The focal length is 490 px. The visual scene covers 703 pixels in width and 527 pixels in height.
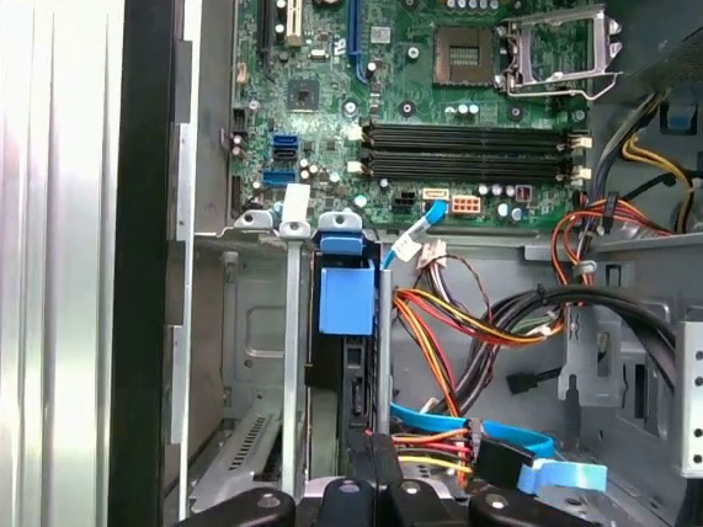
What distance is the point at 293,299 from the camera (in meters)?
0.195

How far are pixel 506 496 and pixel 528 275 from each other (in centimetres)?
26.0

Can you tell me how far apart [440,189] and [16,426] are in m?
0.348

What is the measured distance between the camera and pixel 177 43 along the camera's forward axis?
181 millimetres

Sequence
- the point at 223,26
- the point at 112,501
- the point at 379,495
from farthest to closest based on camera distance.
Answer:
1. the point at 223,26
2. the point at 112,501
3. the point at 379,495

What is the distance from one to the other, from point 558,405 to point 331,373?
0.225 m

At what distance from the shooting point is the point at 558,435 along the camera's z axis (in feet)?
1.136

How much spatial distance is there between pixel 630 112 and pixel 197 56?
30.3 centimetres

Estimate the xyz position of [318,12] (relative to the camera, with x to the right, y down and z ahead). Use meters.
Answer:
(-0.023, -0.173, 0.335)

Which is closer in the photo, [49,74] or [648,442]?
[648,442]

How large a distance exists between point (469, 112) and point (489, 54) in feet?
0.138

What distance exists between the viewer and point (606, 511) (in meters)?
0.238

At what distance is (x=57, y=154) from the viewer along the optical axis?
35.0 centimetres

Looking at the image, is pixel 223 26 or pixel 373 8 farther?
pixel 373 8

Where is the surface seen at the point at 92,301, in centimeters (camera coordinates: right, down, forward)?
(-18.8, 2.7, 34.9)

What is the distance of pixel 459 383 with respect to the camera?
0.277 meters

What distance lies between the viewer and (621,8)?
1.023ft

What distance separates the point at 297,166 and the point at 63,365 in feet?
0.731

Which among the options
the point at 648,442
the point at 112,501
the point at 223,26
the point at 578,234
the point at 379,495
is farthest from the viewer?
the point at 578,234

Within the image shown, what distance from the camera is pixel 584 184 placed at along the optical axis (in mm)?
337

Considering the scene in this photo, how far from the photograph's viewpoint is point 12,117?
1.143 feet

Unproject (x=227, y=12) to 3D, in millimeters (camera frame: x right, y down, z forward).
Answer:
(-82, -166, 320)

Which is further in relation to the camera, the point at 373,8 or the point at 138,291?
the point at 373,8
